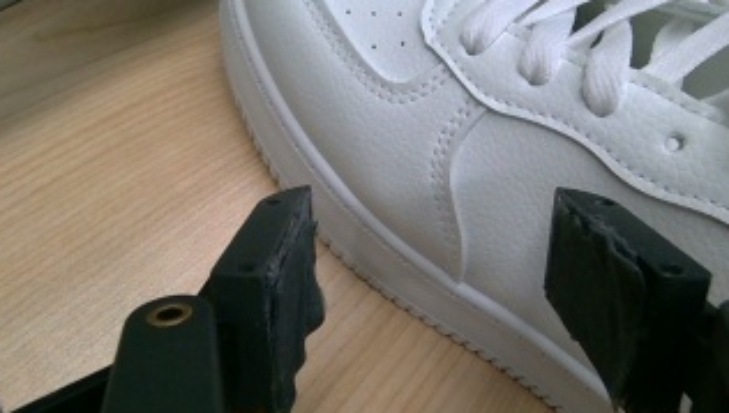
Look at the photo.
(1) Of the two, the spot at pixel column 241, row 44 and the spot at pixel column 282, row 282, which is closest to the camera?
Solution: The spot at pixel column 282, row 282
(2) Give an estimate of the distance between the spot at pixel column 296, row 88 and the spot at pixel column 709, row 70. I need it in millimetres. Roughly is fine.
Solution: 97 millimetres
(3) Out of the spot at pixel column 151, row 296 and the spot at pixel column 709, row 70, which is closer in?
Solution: The spot at pixel column 709, row 70
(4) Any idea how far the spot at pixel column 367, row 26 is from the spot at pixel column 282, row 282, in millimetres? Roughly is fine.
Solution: 81 millimetres
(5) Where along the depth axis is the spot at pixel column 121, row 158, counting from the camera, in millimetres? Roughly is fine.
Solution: 158 millimetres
